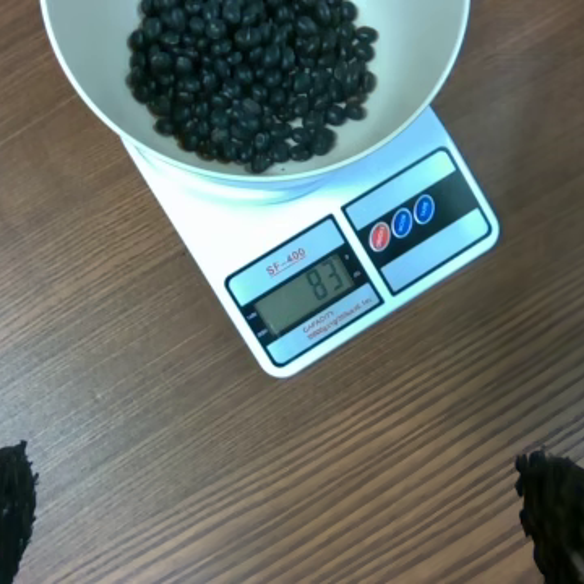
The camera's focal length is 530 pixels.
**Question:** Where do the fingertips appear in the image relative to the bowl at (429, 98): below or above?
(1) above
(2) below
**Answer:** (2) below

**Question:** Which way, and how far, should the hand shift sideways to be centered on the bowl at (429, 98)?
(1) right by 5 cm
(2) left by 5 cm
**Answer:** (1) right by 5 cm

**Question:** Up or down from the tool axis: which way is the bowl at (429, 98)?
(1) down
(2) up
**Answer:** (2) up

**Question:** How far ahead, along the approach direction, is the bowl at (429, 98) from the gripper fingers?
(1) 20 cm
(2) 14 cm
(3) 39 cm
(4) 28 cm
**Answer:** (2) 14 cm

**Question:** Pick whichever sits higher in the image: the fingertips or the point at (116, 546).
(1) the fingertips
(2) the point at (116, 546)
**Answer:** (1) the fingertips

